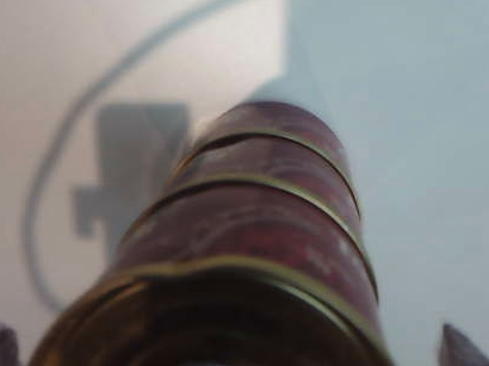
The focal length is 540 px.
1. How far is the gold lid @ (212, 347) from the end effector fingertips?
22 millimeters
